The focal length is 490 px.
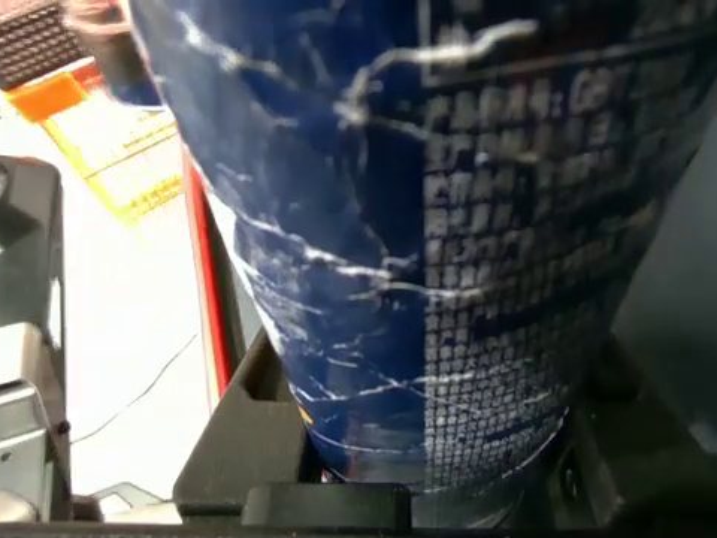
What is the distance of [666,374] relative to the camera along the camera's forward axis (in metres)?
0.168

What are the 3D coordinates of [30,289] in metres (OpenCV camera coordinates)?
(-0.273, 0.017, 0.426)

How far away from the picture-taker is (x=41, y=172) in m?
0.504

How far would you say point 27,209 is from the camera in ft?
1.552

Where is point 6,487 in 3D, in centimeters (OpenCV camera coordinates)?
(-23.9, 14.9, 34.9)

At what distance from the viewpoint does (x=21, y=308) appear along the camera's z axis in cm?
41.3

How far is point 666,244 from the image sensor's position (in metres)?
0.198

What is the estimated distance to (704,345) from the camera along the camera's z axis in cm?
17.0

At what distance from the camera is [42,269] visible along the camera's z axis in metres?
0.442

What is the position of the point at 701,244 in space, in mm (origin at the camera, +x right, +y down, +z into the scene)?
(142, -10, 193)

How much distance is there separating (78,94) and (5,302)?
0.382 meters

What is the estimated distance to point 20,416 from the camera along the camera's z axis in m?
0.370

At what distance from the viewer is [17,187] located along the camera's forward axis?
0.481 meters
